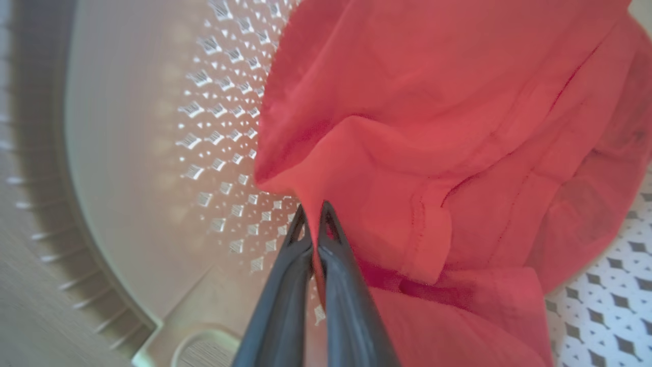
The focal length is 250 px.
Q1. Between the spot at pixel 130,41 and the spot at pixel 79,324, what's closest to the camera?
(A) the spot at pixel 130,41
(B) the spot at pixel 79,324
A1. A

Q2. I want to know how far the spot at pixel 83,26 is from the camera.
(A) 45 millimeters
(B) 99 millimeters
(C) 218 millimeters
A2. C

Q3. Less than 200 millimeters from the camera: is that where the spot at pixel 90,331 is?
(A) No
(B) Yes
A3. A

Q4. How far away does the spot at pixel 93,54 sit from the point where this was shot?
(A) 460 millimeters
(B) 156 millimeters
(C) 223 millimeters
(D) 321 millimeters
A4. C

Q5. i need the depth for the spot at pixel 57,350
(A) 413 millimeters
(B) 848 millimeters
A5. A

